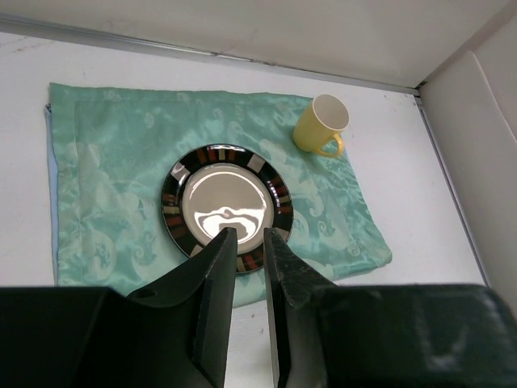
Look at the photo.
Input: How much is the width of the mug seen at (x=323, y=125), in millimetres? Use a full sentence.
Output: The span of the mug seen at (x=323, y=125) from edge to edge is 86 mm.
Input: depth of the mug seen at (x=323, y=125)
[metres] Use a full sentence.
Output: In camera coordinates, the mug seen at (x=323, y=125) has a depth of 0.56 m.
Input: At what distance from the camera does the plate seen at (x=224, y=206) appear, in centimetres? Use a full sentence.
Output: The plate seen at (x=224, y=206) has a depth from the camera of 53 cm.
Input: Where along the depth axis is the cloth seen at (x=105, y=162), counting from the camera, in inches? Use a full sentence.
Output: The z-distance from the camera to the cloth seen at (x=105, y=162) is 19 in.
